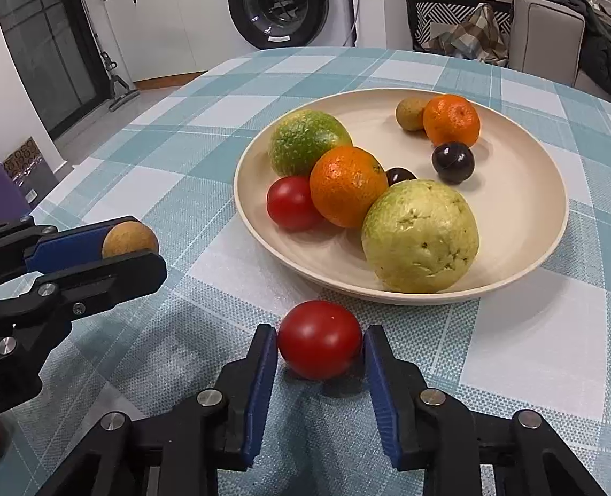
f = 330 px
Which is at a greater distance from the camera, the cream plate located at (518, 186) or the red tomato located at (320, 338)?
the cream plate

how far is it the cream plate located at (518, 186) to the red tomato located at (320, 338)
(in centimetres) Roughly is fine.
16 cm

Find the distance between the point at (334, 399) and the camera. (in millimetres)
121 mm

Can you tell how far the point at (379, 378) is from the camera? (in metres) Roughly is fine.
0.09 m

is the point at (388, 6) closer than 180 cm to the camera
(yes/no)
yes

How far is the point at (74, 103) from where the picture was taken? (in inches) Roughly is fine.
68 in

